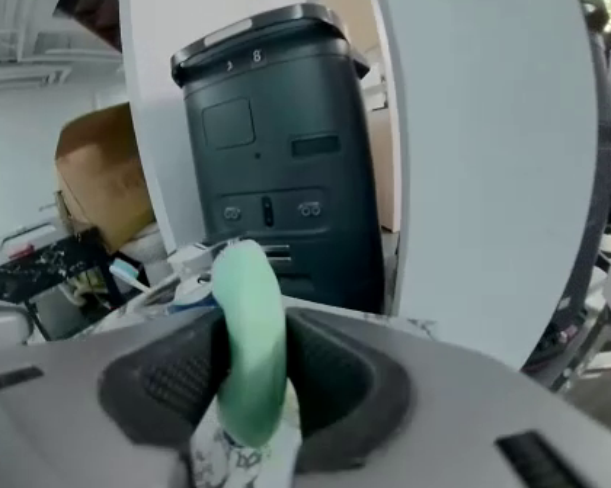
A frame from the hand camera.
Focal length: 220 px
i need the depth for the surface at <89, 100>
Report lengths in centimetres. Around 172.5 centimetres.
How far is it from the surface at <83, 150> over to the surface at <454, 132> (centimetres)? Approximately 110.7 centimetres.
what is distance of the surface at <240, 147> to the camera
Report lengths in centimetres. Its depth is about 51.3 centimetres.
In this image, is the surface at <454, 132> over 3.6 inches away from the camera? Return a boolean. True
